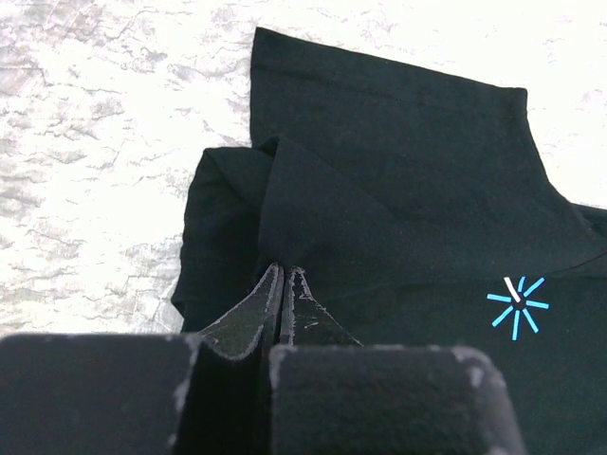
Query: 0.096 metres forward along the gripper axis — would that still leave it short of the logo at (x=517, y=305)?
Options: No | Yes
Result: No
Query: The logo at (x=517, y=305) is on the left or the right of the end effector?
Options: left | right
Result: right
